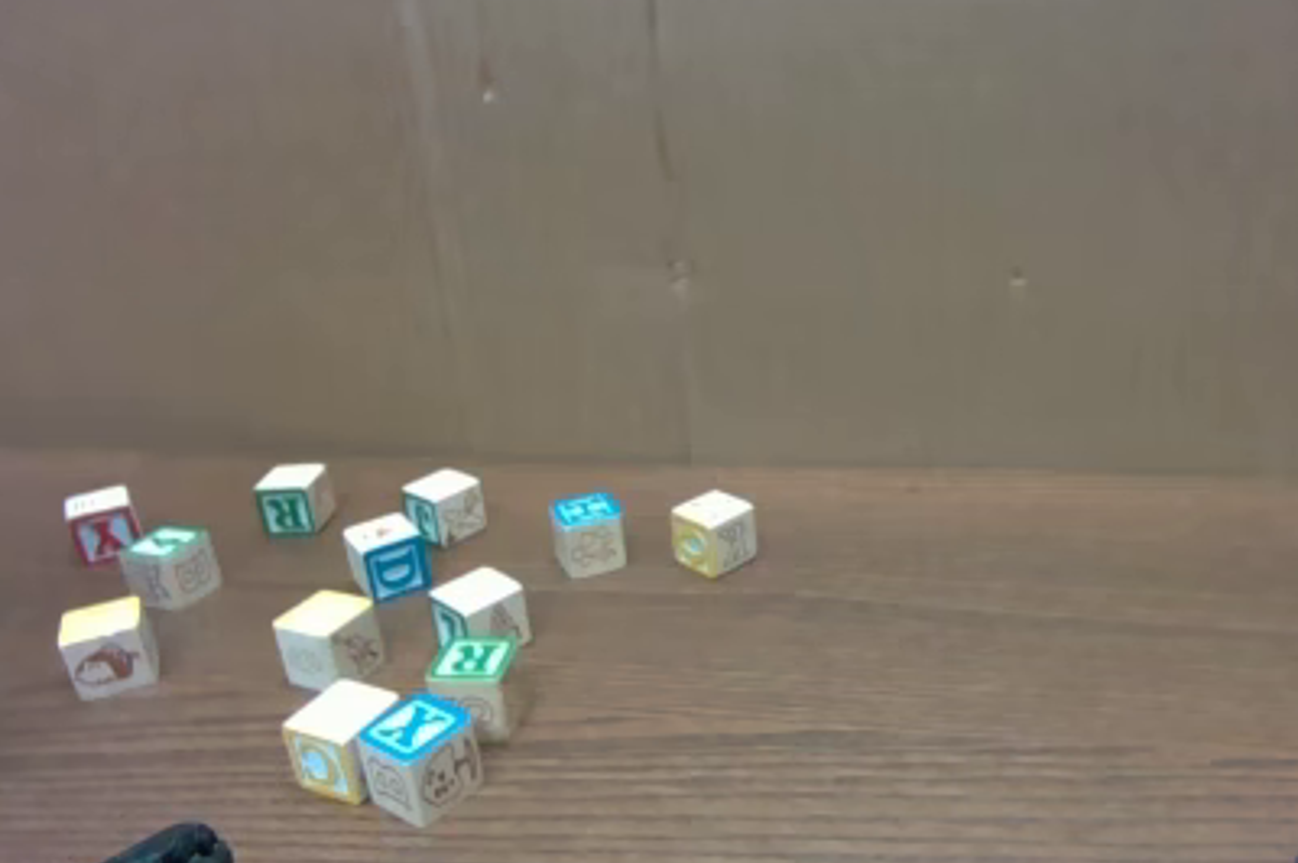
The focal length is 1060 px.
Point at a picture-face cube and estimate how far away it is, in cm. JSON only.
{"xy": [423, 767], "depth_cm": 36.1}
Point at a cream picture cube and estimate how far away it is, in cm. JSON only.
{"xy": [329, 637], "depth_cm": 43.4}
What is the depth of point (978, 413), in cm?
61.3
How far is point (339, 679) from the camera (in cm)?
44.4
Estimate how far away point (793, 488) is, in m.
0.616
